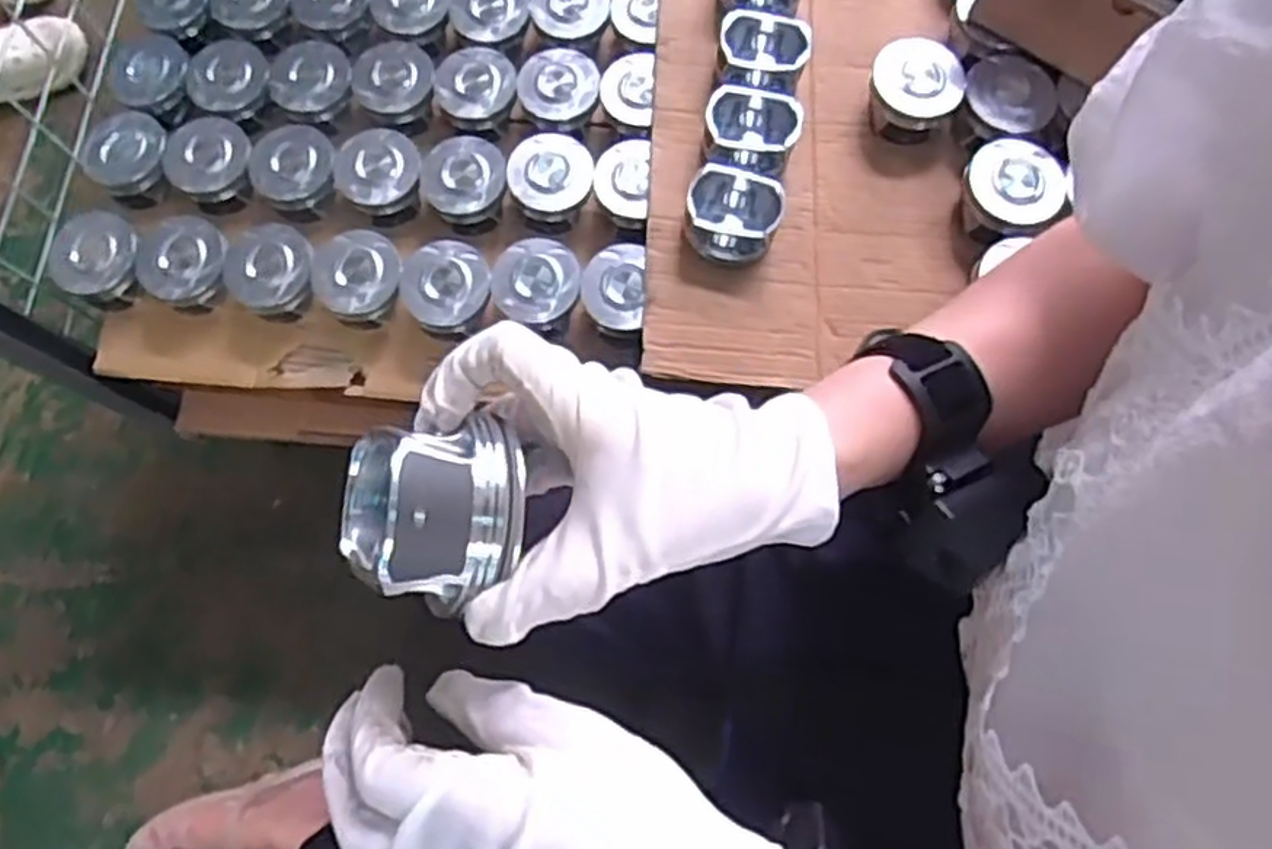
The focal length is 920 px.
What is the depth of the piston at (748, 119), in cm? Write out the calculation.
Edge pixels: (704, 119), (803, 119)
Physical size: about 8.6 cm
Size in pixels = 803 - 704 = 99 px
Depth = focal length * physical size / size in pixels = 920 * 8.6 / 99 = 79.9 cm
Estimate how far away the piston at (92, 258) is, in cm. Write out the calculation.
Edge pixels: (98, 208), (99, 307)
Physical size: about 8.7 cm
Size in pixels = sqrt((99 - 98)^2 + (307 - 208)^2) = 99 px
Depth = focal length * physical size / size in pixels = 920 * 8.7 / 99 = 80.8 cm
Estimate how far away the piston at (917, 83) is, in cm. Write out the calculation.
Edge pixels: (915, 37), (915, 142)
Physical size: about 9.1 cm
Size in pixels = 142 - 37 = 105 px
Depth = focal length * physical size / size in pixels = 920 * 9.1 / 105 = 79.7 cm
